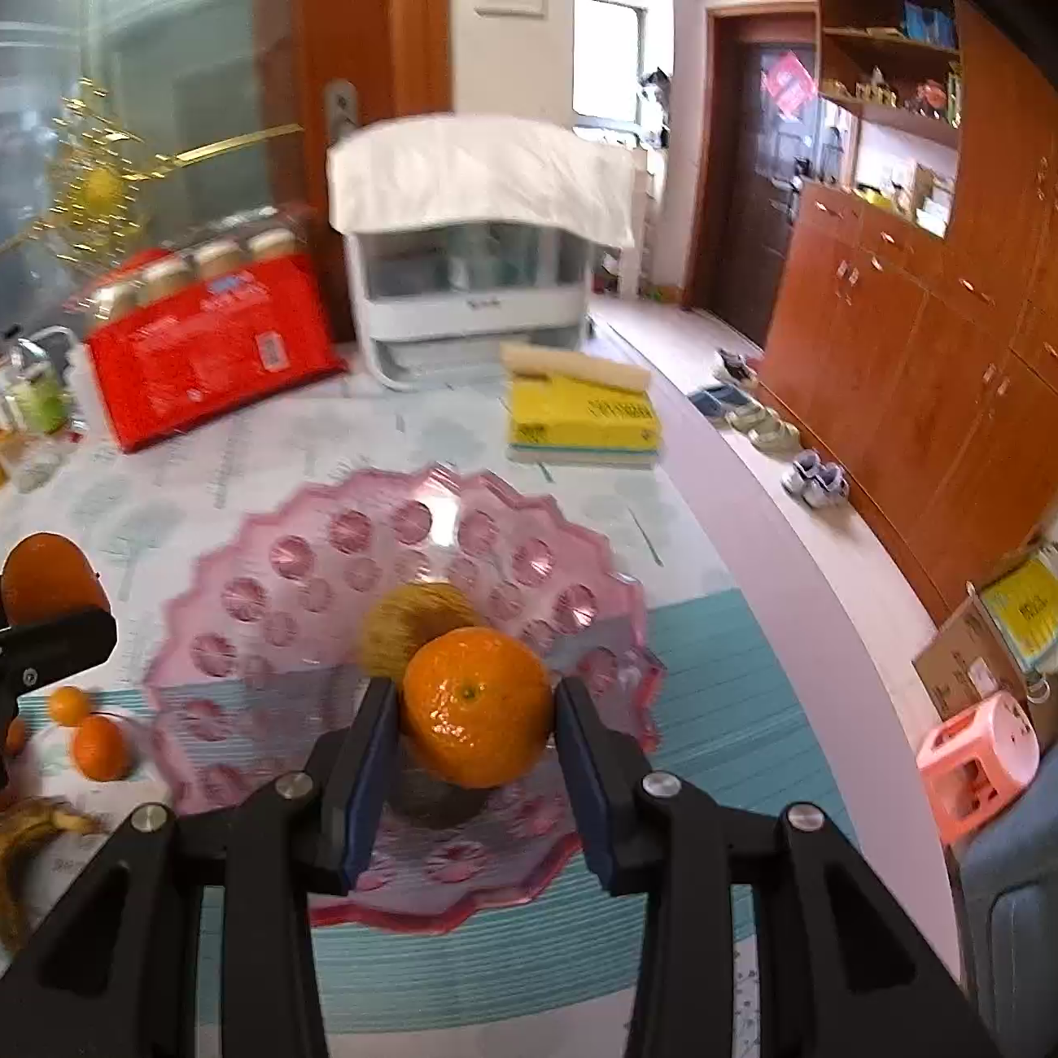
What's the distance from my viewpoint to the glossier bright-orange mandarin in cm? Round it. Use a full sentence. The glossier bright-orange mandarin lies at roughly 10 centimeters from the camera.
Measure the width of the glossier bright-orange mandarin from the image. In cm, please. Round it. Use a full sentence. The real-world width of the glossier bright-orange mandarin is close to 3 centimeters.
